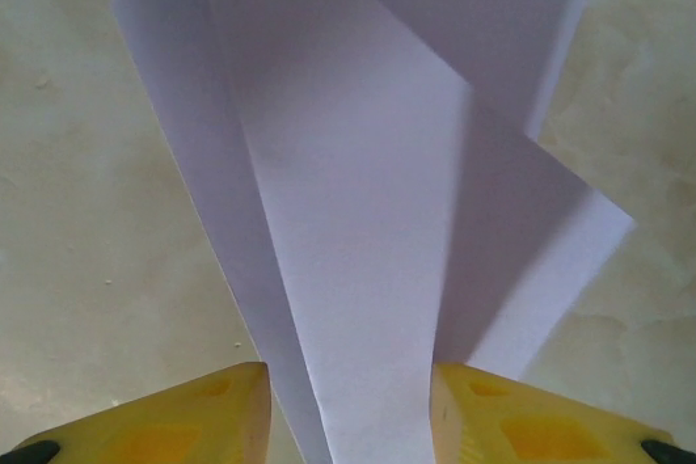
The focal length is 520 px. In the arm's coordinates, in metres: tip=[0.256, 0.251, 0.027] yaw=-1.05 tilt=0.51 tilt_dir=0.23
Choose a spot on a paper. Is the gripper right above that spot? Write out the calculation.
Paper: at (391, 224)
Spot straight below the gripper: (336, 357)
Offset right in the picture ≈ 0.012 m
Offset up in the picture ≈ 0.030 m
Picture right, in the arm's axes = (cos(yaw), sin(yaw)) = (cos(-1.05), sin(-1.05)) = (0.498, -0.867)
Picture up, in the arm's axes = (-sin(yaw), cos(yaw)) = (0.867, 0.498)
Move = offset right × picture right + offset up × picture up = 0.012 × (0.498, -0.867) + 0.030 × (0.867, 0.498) = (0.032, 0.005) m
Target = tip + move = (0.256, 0.251) + (0.032, 0.005) = (0.288, 0.256) m
Distance to move = √(0.032² + 0.005²) = 0.032 m
Lined up (within 0.02 m)? 0.032 ≥ 0.02, so no
